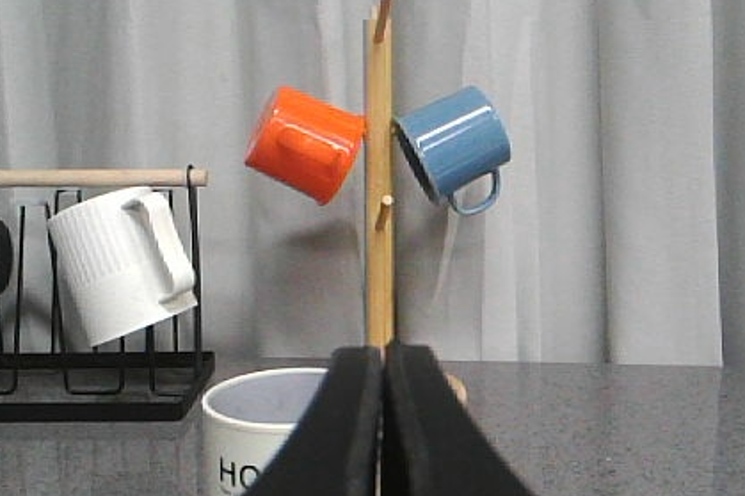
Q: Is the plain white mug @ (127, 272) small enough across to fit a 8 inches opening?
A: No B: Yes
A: B
